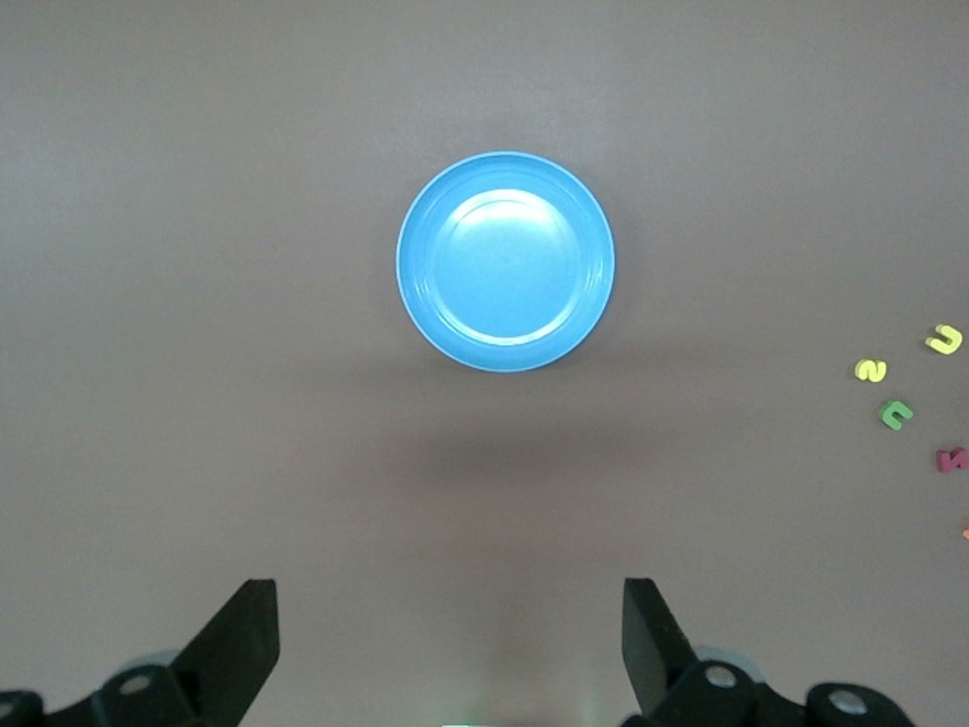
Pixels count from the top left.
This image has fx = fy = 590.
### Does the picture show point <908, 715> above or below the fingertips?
below

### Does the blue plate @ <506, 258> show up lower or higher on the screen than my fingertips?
higher

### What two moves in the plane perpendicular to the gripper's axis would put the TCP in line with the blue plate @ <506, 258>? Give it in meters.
0.026 to the right, 0.132 up

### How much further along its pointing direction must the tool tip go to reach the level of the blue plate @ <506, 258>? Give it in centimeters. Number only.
39.3

